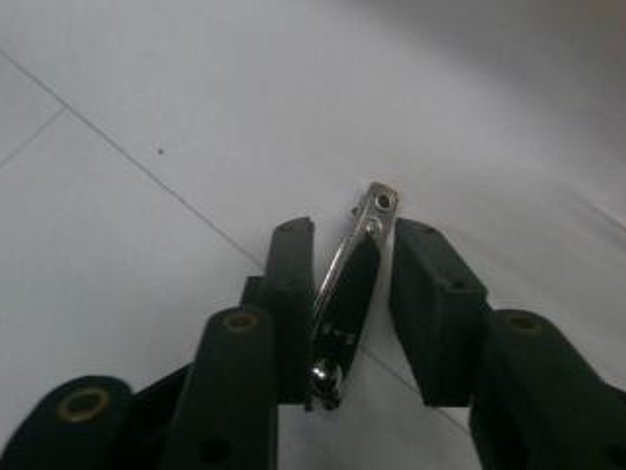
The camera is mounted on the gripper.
Input: What is the distance between the camera and the spot at pixel (237, 212)? Use a full sentence.
Output: The spot at pixel (237, 212) has a depth from the camera of 119 mm.
Input: What is the distance between the camera and the silver nail clipper at (351, 284)? Use a full sentence.
Output: The silver nail clipper at (351, 284) has a depth from the camera of 91 mm.
Input: What is the distance between the camera and the spot at pixel (288, 322)? Use a full sentence.
Output: The spot at pixel (288, 322) has a depth from the camera of 73 mm.
Input: What is the distance between the camera and the spot at pixel (621, 433)? Use a full sentence.
Output: The spot at pixel (621, 433) has a depth from the camera of 49 mm.
Input: What is the distance between the camera and the spot at pixel (229, 326)? Use a full sentence.
Output: The spot at pixel (229, 326) has a depth from the camera of 68 mm.
Input: What is the distance between the camera and the spot at pixel (376, 328)? Use a full sentence.
Output: The spot at pixel (376, 328) has a depth from the camera of 109 mm.
Input: Depth of the spot at pixel (429, 306) from the viewer? Use a full sentence.
Output: The range from the camera to the spot at pixel (429, 306) is 74 mm.
